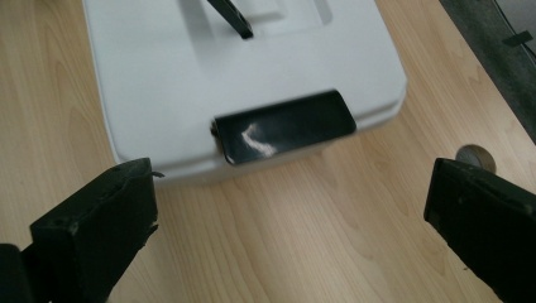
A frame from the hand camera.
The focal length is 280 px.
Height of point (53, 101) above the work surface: 0 millimeters
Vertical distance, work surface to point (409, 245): 0 millimeters
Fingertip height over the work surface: 175 millimeters
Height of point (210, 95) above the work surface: 127 millimeters
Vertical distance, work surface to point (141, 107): 128 millimeters
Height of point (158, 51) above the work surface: 128 millimeters
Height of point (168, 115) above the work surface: 128 millimeters
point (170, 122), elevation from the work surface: 128 millimeters
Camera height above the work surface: 284 millimeters
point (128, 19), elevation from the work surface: 128 millimeters
